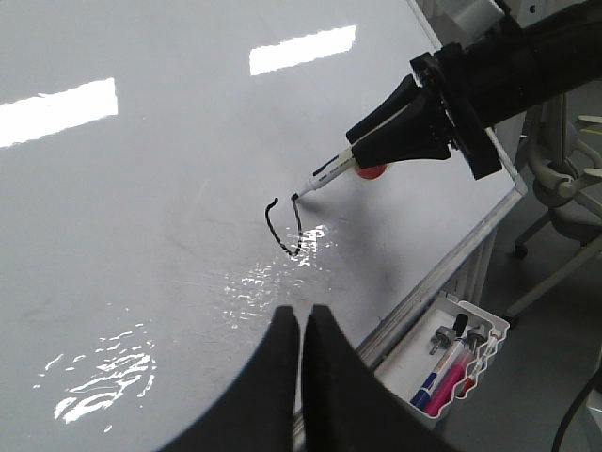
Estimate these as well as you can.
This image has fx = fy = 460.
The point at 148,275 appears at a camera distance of 31.2 cm.
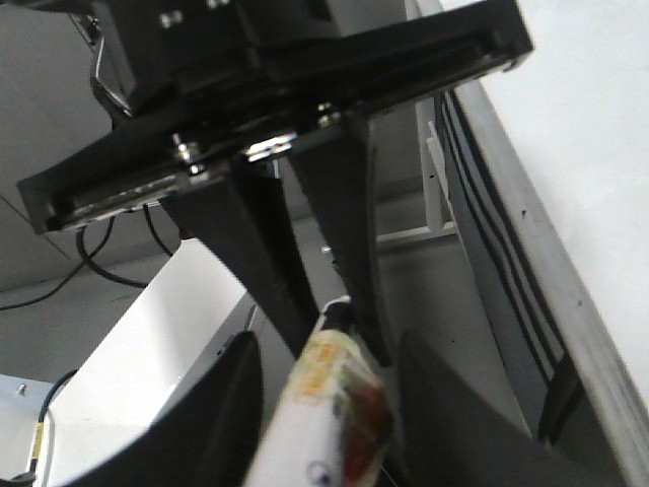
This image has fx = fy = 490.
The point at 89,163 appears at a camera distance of 14.6 cm.
